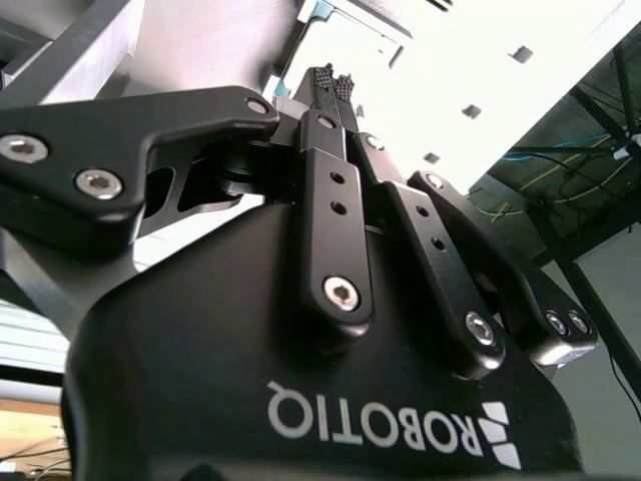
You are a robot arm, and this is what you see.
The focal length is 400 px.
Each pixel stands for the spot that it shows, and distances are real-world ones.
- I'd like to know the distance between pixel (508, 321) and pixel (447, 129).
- About 17.2 centimetres apart.
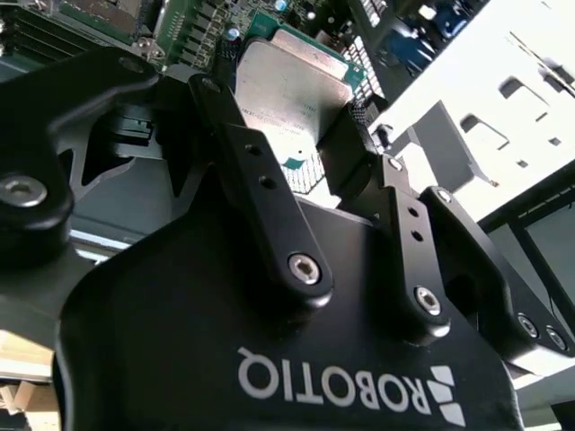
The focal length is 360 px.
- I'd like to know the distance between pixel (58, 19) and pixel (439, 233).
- About 32.6 centimetres apart.
